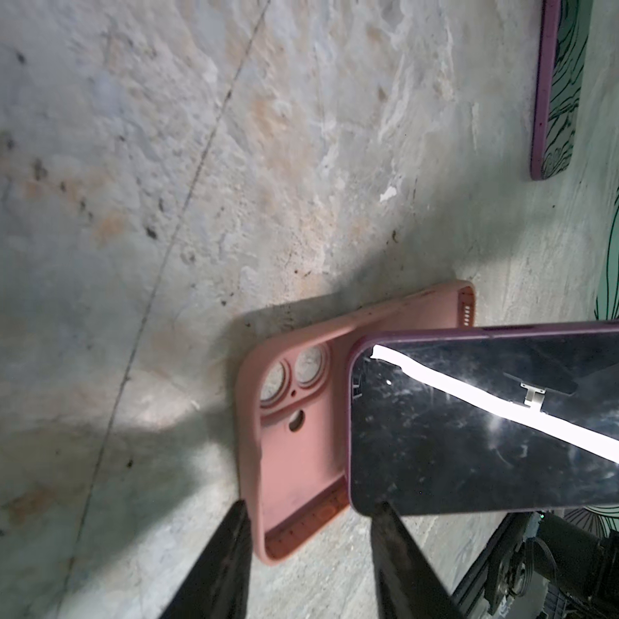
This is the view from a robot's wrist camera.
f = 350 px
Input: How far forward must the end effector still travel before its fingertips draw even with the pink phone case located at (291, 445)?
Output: About 3 centimeters
